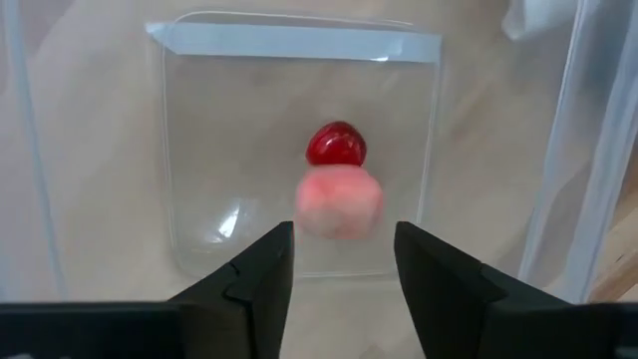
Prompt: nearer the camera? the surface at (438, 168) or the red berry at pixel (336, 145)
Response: red berry at pixel (336, 145)

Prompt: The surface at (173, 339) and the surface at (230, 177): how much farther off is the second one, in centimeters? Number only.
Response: 11.5

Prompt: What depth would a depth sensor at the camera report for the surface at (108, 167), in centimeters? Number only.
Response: 14.3

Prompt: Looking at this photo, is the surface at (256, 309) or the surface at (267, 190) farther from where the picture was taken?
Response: surface at (267, 190)

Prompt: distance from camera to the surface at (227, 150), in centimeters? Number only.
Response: 14.8

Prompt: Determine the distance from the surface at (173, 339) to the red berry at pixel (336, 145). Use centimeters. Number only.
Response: 11.1

